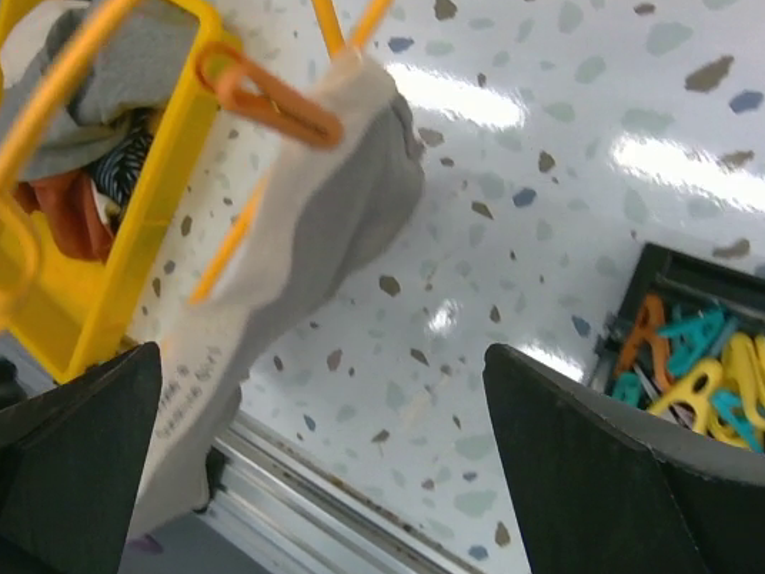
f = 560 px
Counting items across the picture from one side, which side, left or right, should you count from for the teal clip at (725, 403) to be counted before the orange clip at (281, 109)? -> right
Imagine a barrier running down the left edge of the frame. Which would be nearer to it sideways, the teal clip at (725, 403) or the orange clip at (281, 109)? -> the orange clip
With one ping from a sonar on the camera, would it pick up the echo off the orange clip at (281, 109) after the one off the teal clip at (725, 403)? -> no
